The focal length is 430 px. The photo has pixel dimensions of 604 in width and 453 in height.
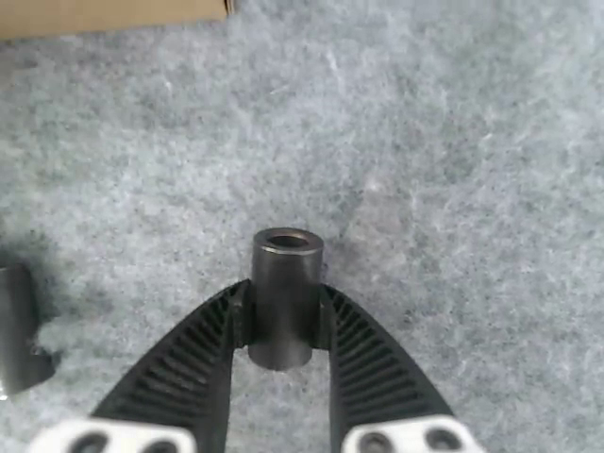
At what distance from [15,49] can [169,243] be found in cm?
6.9

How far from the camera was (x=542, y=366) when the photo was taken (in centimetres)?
13.8

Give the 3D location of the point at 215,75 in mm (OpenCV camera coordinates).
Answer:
(-23, -42, 122)

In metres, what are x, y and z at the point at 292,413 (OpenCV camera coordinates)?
(-0.002, 0.060, 0.136)

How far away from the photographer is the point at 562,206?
131mm

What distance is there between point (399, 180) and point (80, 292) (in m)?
0.101

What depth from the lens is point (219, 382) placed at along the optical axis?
3.63 inches

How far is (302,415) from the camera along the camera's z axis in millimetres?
136

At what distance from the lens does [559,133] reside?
128 millimetres

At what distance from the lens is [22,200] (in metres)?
0.124

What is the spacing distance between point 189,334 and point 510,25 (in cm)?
12.2

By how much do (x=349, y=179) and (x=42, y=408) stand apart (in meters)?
0.119

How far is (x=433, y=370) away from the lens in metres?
0.136

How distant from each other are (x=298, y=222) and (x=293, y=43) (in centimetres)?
5.1

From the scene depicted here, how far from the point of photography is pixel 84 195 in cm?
12.5

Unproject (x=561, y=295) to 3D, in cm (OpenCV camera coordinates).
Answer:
(8.3, 2.2, 13.5)

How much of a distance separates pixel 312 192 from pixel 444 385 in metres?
0.075

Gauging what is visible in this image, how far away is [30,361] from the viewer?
0.120m
